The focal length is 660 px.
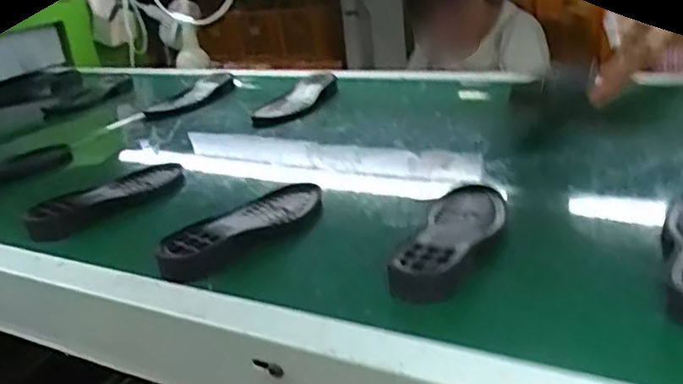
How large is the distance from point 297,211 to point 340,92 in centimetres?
55.4

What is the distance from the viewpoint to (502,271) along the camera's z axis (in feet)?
1.89

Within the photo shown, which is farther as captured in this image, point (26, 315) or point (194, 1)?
point (194, 1)

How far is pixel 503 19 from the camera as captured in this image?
5.812 feet

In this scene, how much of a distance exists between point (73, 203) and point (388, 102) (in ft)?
1.79

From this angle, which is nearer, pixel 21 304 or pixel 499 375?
pixel 499 375

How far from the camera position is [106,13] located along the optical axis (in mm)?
2283

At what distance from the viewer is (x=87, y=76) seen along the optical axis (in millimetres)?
1922

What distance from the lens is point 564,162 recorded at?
78.9 centimetres

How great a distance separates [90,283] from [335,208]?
263mm

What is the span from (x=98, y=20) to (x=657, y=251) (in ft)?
7.18

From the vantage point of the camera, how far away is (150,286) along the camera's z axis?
0.60 metres

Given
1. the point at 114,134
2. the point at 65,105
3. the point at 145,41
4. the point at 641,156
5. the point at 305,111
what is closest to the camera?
the point at 641,156

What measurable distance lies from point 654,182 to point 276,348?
44.9 centimetres

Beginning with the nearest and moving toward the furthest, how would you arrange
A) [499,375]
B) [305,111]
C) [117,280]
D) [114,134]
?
1. [499,375]
2. [117,280]
3. [305,111]
4. [114,134]

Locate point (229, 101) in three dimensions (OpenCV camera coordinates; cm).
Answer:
(-25.7, -20.8, 150.2)

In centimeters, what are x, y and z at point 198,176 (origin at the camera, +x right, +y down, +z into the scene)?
(-20.0, -2.2, 91.4)

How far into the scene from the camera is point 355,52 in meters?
2.88

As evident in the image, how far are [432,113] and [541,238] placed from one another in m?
0.46

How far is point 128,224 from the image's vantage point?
32.62 inches

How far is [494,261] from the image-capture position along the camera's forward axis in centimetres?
58.0

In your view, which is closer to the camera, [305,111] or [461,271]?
[461,271]

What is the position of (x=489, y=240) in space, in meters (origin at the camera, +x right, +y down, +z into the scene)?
(0.133, 0.044, 0.591)
